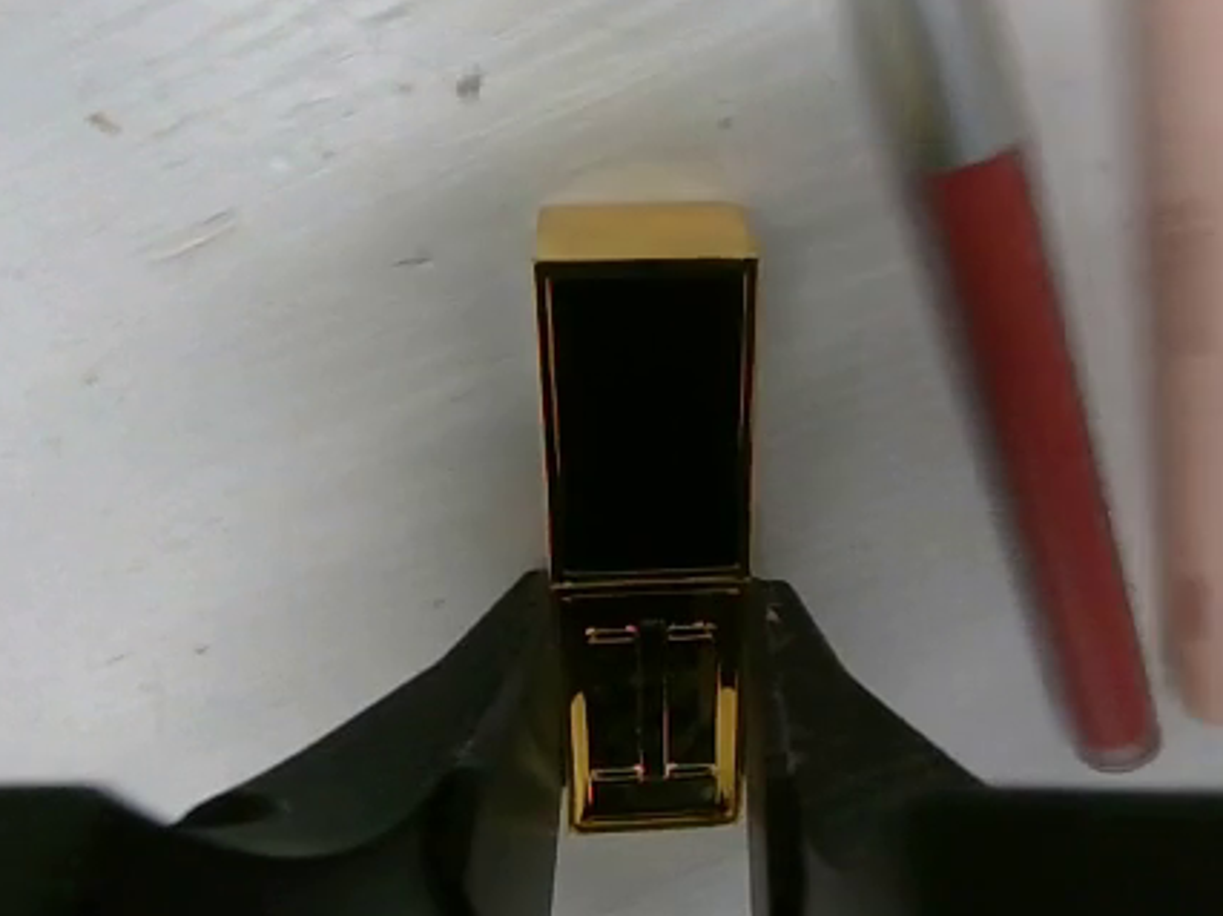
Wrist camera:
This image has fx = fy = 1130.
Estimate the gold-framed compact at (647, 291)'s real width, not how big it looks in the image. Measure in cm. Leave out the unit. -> 2.3
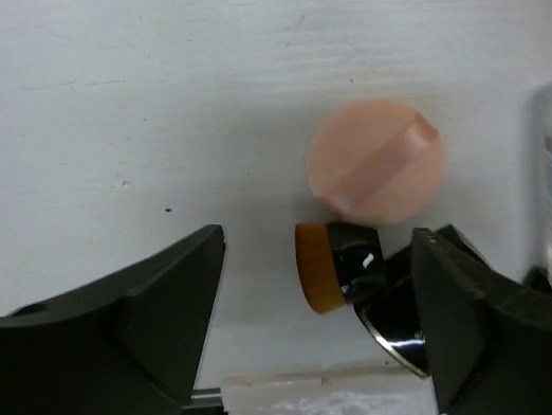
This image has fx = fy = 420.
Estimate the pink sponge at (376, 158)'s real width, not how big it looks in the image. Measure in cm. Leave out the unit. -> 6.0
